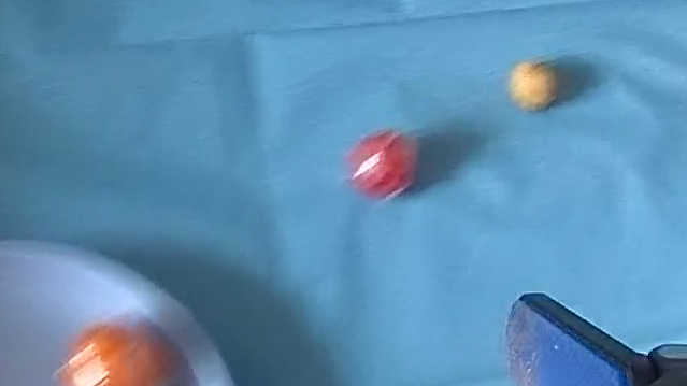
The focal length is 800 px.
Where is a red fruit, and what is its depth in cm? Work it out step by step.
Pixel: (384, 161)
Edge pixels: (346, 165), (416, 165)
Size in the image = 416 - 346 = 70 px
Real size: about 3.3 cm
Distance from the camera = focal length * real size / size in the image = 800 * 3.3 / 70 = 37.7 cm
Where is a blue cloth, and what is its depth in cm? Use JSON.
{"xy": [157, 94], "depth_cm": 42.6}
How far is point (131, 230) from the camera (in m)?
0.38
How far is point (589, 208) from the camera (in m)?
0.37
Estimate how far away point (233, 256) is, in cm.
36.7
